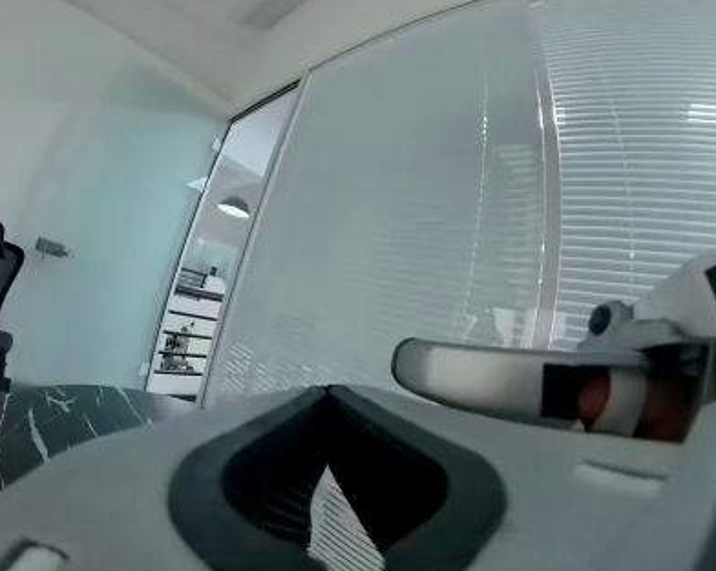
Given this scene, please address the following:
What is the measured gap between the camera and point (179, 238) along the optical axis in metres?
1.674

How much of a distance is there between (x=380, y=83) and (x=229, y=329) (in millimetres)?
1178

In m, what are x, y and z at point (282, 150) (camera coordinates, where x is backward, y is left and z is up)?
(-1.176, 0.352, 0.638)

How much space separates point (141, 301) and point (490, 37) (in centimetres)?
229.5

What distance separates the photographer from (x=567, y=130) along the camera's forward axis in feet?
1.753

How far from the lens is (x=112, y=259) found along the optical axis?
4.363 ft

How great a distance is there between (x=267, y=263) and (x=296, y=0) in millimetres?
2472

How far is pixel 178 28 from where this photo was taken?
1.247 meters

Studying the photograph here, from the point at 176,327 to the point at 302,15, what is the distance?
2.861m

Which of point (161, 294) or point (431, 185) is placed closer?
point (431, 185)

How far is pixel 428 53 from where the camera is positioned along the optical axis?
81.8 centimetres

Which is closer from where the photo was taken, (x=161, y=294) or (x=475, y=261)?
(x=475, y=261)

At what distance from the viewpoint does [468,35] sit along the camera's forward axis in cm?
73.1

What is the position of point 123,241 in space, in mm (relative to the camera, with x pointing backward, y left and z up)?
(-1365, 1463, 246)

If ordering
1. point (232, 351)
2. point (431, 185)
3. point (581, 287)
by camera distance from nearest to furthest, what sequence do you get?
1. point (581, 287)
2. point (431, 185)
3. point (232, 351)

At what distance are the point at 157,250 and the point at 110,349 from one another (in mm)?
741

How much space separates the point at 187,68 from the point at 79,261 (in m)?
1.543

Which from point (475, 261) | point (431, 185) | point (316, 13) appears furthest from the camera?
point (316, 13)

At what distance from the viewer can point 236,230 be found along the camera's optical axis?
3530mm

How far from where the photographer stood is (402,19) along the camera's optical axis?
91.9 cm

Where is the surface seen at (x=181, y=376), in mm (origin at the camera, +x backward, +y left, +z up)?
(-2128, 1531, -846)

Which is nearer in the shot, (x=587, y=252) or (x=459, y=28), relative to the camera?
(x=587, y=252)

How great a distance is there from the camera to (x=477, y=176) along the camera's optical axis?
2.145ft
